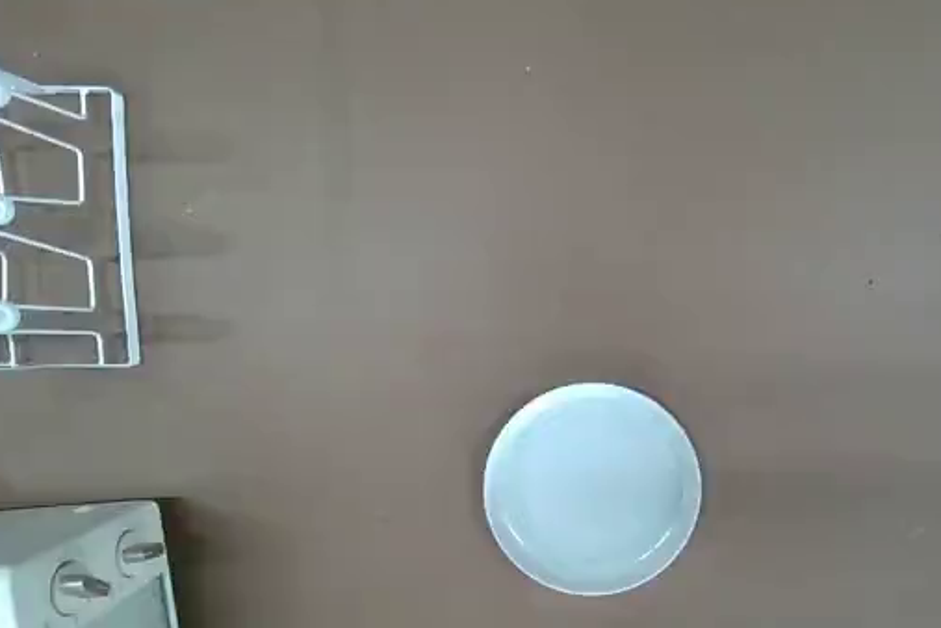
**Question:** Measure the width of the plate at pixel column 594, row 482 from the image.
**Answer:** approx. 18.3 cm

